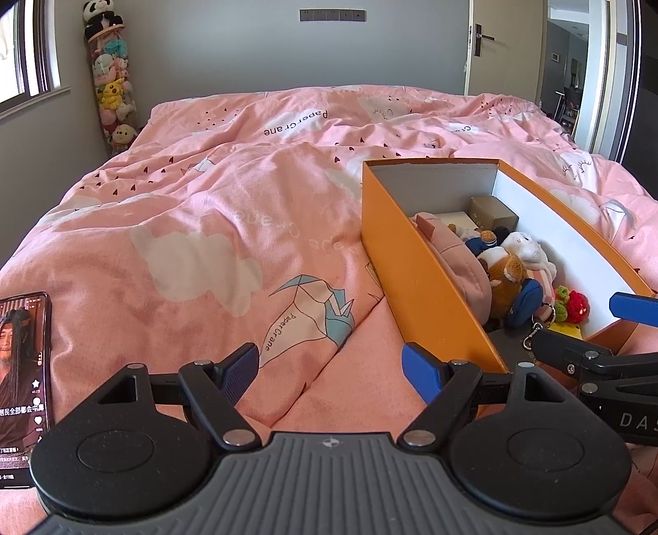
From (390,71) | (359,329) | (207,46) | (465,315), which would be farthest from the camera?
(390,71)

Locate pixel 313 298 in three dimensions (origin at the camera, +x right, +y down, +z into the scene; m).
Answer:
(-0.016, 0.025, 0.322)

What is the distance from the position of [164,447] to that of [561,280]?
401 mm

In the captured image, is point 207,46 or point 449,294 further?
point 207,46

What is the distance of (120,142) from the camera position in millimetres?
1541

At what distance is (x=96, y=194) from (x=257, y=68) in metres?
1.677

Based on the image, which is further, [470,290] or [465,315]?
[470,290]

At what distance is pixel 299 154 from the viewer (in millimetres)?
502

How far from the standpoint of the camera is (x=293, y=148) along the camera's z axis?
0.508 metres

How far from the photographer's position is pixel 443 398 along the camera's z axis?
0.258ft

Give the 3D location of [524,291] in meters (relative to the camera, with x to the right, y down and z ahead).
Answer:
(0.169, 0.015, 0.228)

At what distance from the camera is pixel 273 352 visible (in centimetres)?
27.5

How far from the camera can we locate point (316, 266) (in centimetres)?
35.3

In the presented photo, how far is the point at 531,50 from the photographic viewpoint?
4.932ft

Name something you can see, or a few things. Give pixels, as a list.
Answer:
- phone [23, 379]

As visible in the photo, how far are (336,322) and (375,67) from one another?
2.045 m

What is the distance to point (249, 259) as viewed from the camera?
336 millimetres

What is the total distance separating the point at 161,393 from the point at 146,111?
2.277m
